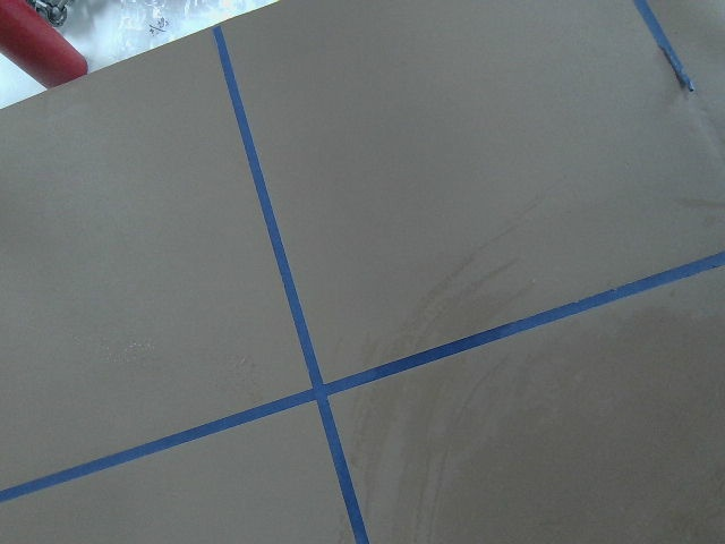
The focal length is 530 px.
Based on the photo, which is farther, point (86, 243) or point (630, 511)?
point (86, 243)

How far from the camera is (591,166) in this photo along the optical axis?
471 mm

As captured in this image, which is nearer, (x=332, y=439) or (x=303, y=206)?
(x=332, y=439)

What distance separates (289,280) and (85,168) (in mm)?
254

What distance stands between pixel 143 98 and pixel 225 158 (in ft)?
0.396

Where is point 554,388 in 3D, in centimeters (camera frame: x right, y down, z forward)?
(15.8, 9.4, 43.5)

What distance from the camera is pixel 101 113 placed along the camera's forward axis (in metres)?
0.556

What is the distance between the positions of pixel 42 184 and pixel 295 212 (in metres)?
0.275

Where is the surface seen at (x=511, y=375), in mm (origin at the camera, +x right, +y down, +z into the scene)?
(124, 85, 442)

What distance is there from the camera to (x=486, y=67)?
0.506 m

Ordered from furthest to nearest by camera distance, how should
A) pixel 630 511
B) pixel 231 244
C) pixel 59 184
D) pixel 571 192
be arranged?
pixel 59 184, pixel 231 244, pixel 571 192, pixel 630 511

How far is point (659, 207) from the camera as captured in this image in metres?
0.455

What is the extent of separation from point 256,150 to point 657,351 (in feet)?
1.324

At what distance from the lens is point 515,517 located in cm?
41.9

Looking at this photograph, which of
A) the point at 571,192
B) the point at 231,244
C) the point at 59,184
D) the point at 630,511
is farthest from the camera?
the point at 59,184

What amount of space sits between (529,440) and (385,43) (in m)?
0.395

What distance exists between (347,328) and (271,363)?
75 millimetres

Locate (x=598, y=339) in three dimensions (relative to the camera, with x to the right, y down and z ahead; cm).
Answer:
(19.6, 5.4, 43.9)

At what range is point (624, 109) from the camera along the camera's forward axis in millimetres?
478

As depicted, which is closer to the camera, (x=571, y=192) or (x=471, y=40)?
(x=571, y=192)

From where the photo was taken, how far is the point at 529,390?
0.438 meters

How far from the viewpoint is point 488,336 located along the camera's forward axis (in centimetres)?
45.2

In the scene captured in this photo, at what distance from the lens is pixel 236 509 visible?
45.0 cm
